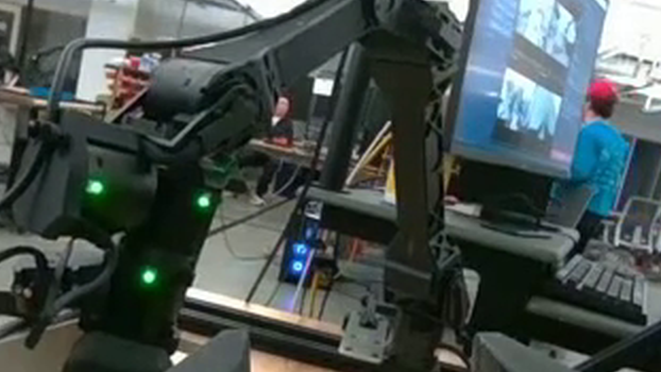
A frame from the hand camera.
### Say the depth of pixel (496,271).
In this image, the depth of pixel (496,271) is roughly 3.8 feet.

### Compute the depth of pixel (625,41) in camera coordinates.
Pixel (625,41) sits 15.0 feet from the camera.

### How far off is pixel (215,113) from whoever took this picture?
Measured from the camera, pixel (215,113) is 1.4 feet away.

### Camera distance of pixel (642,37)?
The image puts pixel (642,37) at a depth of 14.9 feet.

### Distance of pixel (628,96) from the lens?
The estimated depth of pixel (628,96) from the camera is 15.3 feet.

